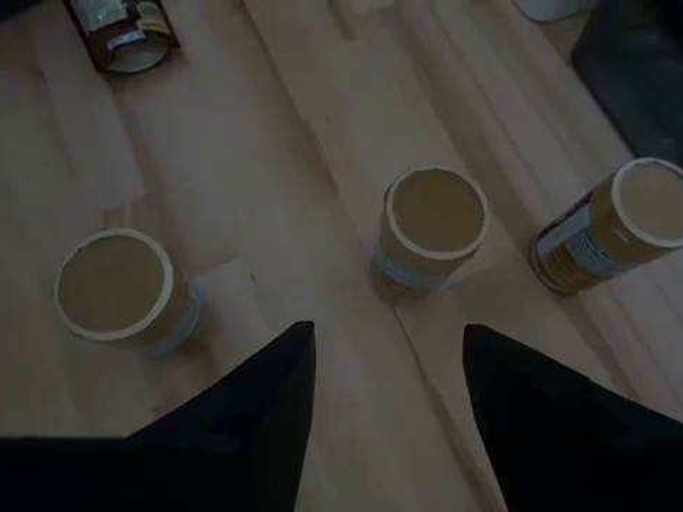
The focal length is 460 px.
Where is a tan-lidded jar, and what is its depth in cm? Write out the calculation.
Position in the image: (638, 219)
Endpoints: (597, 186), (633, 266)
Apparent size = sqrt((633 - 597)^2 + (266 - 186)^2) = 88 px
True size: about 5.4 cm
Depth = focal length * true size / apparent size = 460 * 5.4 / 88 = 28.2 cm
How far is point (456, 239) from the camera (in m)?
0.25
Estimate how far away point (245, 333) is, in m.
0.33
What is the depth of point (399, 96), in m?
0.41
